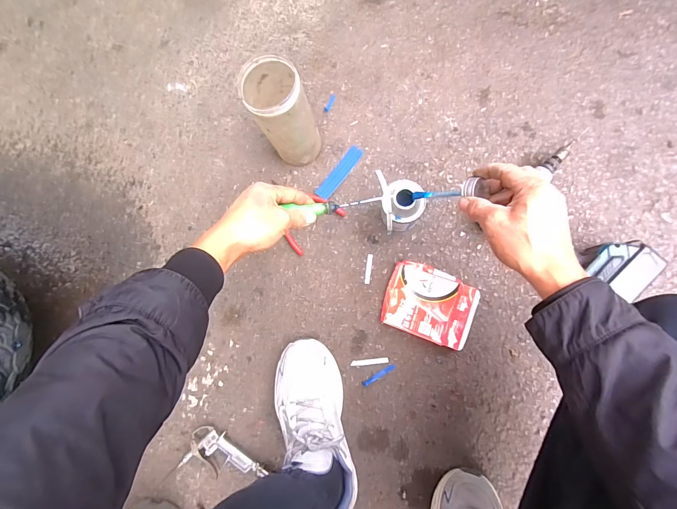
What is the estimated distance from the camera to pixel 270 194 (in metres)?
0.40

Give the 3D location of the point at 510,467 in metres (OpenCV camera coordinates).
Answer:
(0.283, 0.349, 0.546)

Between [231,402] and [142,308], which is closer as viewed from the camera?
[142,308]

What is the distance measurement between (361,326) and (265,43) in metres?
0.58

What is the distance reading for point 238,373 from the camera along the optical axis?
2.002 ft

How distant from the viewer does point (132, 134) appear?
2.217ft

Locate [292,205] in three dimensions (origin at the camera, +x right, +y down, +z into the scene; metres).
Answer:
(-0.061, -0.065, 0.447)

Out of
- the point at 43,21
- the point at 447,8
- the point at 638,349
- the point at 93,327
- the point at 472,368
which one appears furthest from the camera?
the point at 43,21

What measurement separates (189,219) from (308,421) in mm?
429

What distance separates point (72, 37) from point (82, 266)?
48.9 centimetres

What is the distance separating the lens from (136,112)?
2.227 ft

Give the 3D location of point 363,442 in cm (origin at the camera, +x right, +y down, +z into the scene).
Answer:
(4.3, 32.4, 57.4)

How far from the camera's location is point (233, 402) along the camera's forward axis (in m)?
0.60

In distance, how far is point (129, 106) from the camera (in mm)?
680

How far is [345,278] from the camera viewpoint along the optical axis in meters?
0.61

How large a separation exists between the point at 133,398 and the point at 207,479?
19.61 inches

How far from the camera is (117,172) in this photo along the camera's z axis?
2.207ft

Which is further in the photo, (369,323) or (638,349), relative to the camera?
(369,323)

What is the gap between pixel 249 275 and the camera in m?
0.62

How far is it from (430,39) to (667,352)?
0.61 metres

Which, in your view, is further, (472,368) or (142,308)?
(472,368)

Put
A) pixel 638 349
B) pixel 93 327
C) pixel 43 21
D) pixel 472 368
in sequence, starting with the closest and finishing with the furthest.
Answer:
1. pixel 93 327
2. pixel 638 349
3. pixel 472 368
4. pixel 43 21

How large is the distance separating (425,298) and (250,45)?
0.60m
